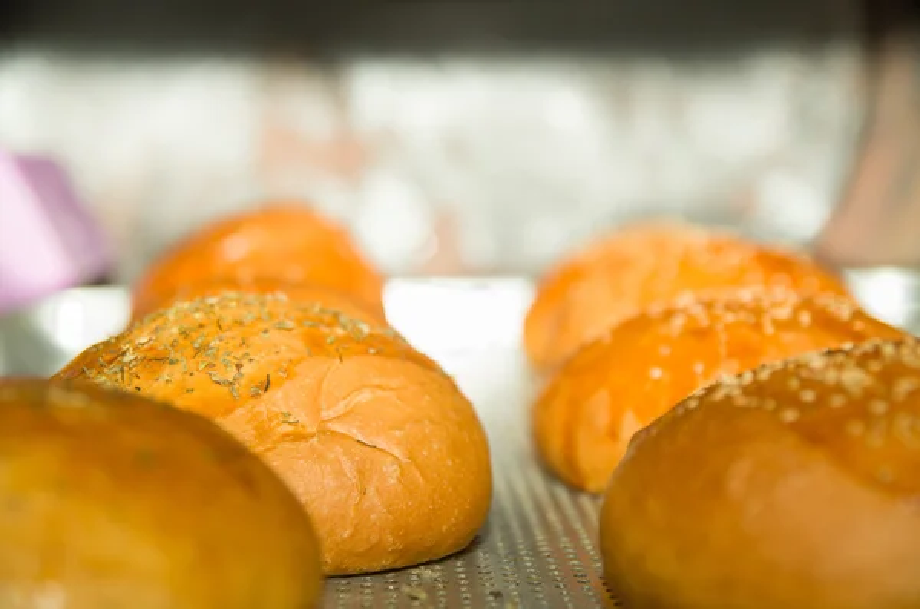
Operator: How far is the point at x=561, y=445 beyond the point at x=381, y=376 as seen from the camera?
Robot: Approx. 0.072 m
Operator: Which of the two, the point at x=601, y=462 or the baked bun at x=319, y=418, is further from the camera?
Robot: The point at x=601, y=462
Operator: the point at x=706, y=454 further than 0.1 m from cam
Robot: Yep
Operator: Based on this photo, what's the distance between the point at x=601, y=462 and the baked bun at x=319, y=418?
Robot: Approx. 0.102 m
